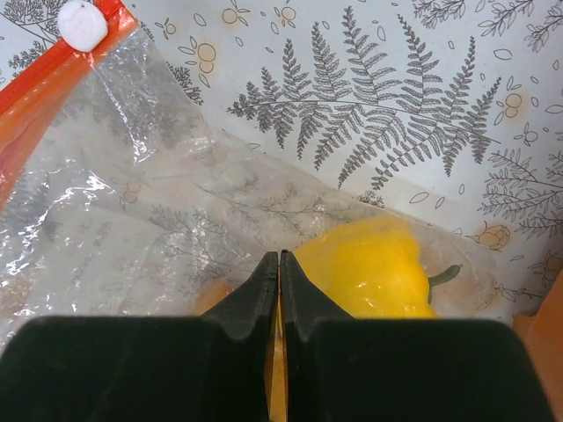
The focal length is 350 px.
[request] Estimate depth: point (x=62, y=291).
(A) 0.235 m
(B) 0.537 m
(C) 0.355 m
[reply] (A) 0.235 m
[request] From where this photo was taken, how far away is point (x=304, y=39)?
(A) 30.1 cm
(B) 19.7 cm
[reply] (B) 19.7 cm
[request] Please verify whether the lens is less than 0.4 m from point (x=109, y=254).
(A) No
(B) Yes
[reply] (B) Yes
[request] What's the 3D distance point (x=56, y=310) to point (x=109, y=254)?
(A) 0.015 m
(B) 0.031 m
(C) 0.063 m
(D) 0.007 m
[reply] (C) 0.063 m
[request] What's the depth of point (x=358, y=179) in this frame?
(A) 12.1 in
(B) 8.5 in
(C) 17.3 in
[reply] (B) 8.5 in
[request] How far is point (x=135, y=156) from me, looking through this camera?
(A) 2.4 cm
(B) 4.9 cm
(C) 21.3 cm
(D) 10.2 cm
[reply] (C) 21.3 cm
